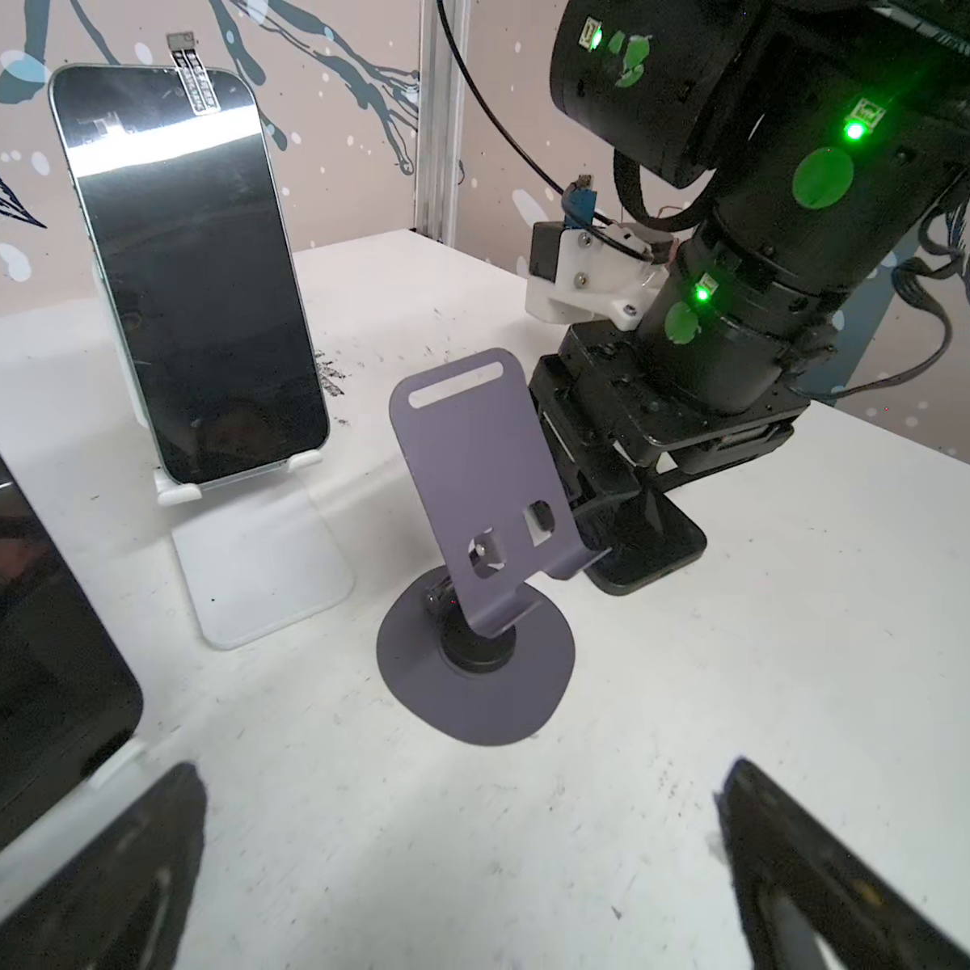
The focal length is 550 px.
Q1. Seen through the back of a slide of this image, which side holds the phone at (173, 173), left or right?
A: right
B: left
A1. A

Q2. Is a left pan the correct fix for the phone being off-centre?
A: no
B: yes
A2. B

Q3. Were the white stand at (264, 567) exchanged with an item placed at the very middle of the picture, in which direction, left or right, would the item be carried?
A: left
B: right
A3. A

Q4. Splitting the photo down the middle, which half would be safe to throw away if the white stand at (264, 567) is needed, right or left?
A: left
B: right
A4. B

